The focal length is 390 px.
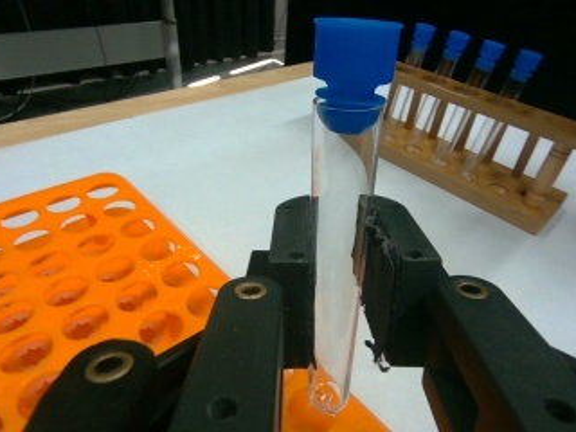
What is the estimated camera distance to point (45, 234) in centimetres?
21.0

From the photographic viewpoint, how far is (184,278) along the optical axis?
0.642ft

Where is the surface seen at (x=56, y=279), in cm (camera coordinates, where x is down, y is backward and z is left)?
(3.0, -18.4, 10.7)

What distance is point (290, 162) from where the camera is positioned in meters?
0.380

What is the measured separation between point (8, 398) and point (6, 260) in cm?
7.8

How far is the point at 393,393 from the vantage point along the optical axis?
20.1 cm

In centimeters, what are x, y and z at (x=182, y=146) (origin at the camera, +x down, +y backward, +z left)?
(-6.8, -38.9, 10.3)

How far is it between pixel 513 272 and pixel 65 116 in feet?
1.616

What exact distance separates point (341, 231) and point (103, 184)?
0.217 m

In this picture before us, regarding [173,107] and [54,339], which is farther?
[173,107]

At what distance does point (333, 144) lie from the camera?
0.066 meters

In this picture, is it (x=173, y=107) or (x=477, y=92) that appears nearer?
(x=477, y=92)

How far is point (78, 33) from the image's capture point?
1510mm

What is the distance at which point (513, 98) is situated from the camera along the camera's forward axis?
12.45 inches

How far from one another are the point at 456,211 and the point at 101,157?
32.1 cm

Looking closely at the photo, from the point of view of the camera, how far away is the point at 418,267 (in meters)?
0.074

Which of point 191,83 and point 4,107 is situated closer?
point 4,107

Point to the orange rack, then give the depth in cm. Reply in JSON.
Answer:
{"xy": [35, 288], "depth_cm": 17.9}
